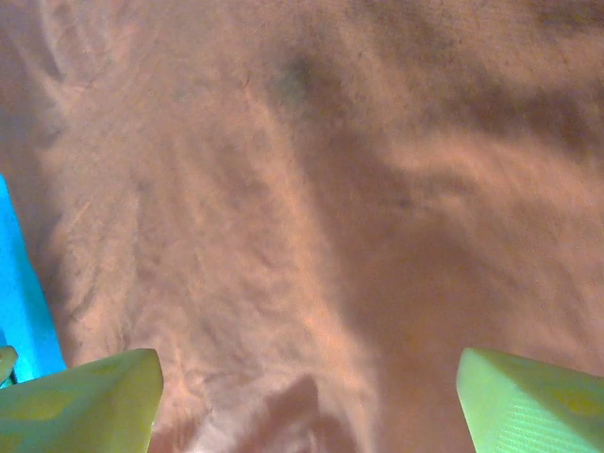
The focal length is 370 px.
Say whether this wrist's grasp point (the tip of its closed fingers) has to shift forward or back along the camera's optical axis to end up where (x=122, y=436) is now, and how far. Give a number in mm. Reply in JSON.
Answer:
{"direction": "back", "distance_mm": 18}

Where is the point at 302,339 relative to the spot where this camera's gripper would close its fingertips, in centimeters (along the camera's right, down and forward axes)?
(-0.2, 2.4, 10.5)

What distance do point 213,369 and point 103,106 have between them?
211mm

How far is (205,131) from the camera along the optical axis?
214mm

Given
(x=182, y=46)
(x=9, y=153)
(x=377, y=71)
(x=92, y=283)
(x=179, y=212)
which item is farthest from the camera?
(x=9, y=153)

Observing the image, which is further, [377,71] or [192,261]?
[192,261]

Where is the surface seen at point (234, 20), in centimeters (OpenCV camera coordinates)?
(-3.5, -10.7, 18.7)

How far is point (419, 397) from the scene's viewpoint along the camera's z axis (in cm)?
16.3

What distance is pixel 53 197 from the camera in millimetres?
363

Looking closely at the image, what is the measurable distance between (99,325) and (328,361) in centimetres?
26.4

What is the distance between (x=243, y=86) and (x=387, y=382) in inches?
6.40

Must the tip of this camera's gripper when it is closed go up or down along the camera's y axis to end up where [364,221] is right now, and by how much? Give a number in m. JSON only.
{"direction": "up", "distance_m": 0.039}

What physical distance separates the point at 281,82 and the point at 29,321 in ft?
1.644

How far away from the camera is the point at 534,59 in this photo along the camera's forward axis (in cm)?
11.7

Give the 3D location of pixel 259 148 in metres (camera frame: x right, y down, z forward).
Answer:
(-0.023, -0.043, 0.192)

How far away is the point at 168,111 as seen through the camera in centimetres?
23.1

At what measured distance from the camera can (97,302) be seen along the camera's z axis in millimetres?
344

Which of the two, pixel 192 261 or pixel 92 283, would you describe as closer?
pixel 192 261

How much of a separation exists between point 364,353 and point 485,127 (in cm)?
11.1

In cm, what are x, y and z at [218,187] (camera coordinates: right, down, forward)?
(-5.0, -2.5, 21.6)

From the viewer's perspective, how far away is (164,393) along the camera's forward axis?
11.74 inches

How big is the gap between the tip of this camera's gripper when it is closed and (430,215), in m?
0.082

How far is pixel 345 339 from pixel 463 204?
0.086m

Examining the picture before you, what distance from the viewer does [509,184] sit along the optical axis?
0.127 m

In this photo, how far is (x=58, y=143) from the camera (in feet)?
1.102

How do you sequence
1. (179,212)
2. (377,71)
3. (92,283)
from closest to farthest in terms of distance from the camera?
(377,71), (179,212), (92,283)
